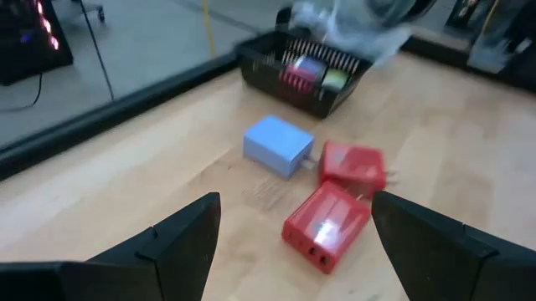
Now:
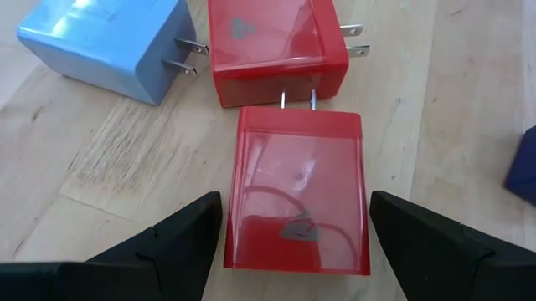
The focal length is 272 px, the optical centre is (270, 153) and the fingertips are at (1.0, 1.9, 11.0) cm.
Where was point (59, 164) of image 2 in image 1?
[237, 190]
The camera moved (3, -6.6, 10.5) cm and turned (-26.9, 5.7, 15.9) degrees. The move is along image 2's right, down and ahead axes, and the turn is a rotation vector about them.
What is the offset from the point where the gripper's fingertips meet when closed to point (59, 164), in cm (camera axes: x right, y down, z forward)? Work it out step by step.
In image 1: (237, 190)
Lens distortion: small
Without the rotation = (237, 190) rotated by (26.9, -5.7, -15.9) degrees = (201, 72)
Disparity in x = 201 - 59 = 142 px
Pixels from centre = 201 - 270 = -69 px
Depth = (focal length × move right - pixels from centre × move ahead) / disparity = (272 × 3 - (-69) × 10.5) / 142 = (816 - (-724.5)) / 142 = 1540.5 / 142 = 10.8 cm
Right of the camera = (x - centre x) × depth / focal length = (59 - 270) × 10.8 / 272 = -8.4 cm
Down from the camera = (y - centre y) × depth / focal length = (164 - 153) × 10.8 / 272 = 0.4 cm
From the fingertips = (right, down, depth) - fingertips = (-8.4, 0.4, 10.8) - (1.0, 1.9, 11.0) = (-9.4, -1.5, -0.2) cm
Between the fingers? no
